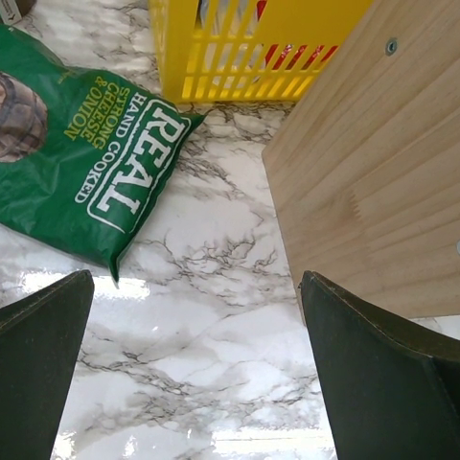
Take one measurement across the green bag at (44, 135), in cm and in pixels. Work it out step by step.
True size ~ 16.0 cm
Endpoints: (1, 222), (78, 68)
Size in pixels = sqrt((78 - 1)**2 + (222 - 68)**2) = 172 px
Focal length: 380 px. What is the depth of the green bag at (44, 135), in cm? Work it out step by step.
Depth = focal length * true size / size in pixels = 380 * 16.0 / 172 = 35.3 cm
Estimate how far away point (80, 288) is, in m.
0.138
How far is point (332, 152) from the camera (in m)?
0.301
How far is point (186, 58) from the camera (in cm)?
33.4
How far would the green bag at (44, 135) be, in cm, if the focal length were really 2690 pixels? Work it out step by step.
Depth = focal length * true size / size in pixels = 2690 * 16.0 / 172 = 250.2 cm
